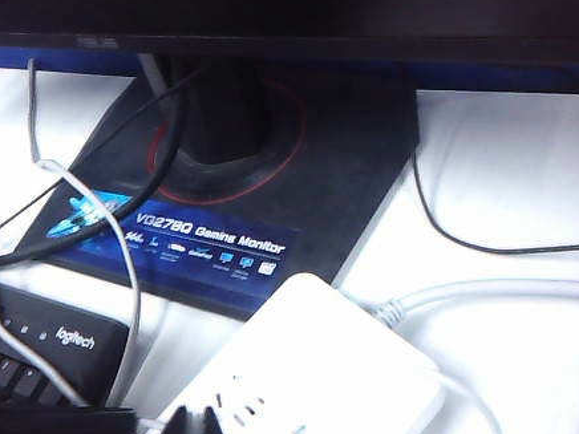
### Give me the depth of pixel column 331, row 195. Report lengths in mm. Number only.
382

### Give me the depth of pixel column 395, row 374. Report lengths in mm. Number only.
276

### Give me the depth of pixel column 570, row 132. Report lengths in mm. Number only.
374

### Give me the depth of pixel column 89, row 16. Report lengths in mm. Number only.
300

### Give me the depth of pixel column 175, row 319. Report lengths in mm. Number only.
367

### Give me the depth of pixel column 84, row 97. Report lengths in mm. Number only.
547

